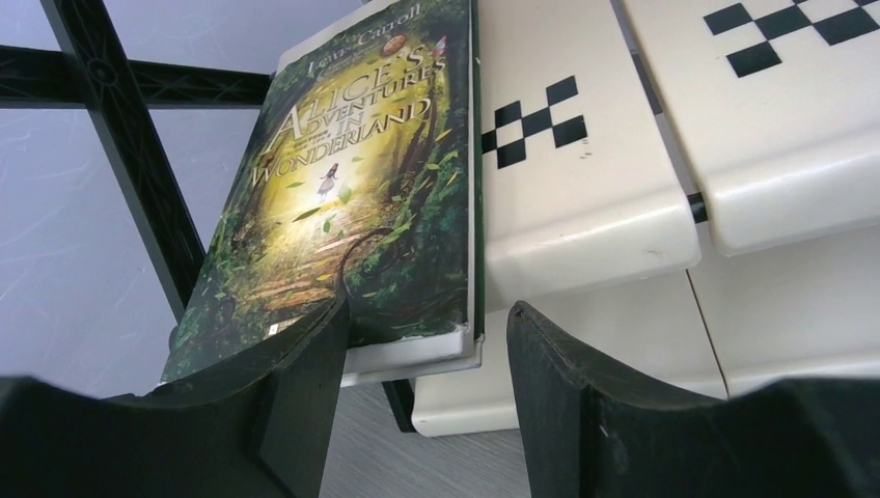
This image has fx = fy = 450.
- remaining gripper advance to the book? Use mm.
= 56
- In order to align with the book, should the arm translate left or right?
= left
